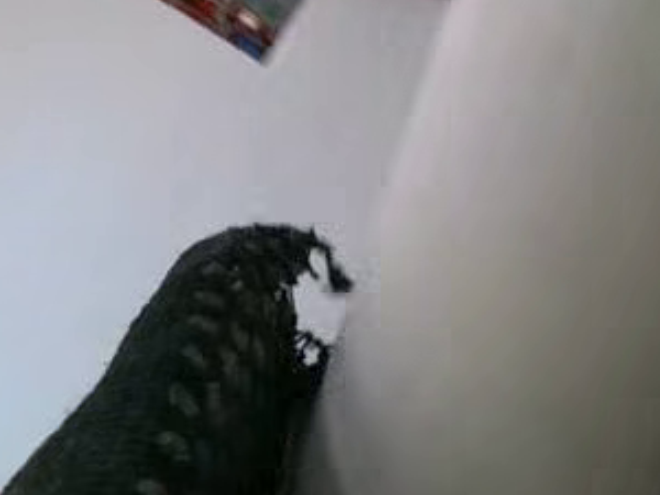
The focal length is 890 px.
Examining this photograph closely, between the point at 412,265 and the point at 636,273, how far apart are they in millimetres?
17

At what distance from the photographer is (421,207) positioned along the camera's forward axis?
6.9cm

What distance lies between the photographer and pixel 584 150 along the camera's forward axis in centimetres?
6.0

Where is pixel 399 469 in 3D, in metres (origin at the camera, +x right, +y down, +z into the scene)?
(0.005, 0.016, 0.066)

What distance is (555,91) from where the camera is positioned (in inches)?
2.41

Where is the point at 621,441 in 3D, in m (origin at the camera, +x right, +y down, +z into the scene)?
(0.021, 0.014, 0.064)

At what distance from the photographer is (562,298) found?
0.061m

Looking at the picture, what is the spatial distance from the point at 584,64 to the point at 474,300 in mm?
18

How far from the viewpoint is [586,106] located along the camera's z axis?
0.060 meters

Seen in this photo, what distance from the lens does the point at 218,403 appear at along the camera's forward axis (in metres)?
0.068

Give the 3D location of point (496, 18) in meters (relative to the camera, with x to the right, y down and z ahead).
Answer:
(0.013, -0.017, 0.066)

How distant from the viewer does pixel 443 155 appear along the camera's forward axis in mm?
68

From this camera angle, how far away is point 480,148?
6.5cm

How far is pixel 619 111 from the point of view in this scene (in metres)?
0.059
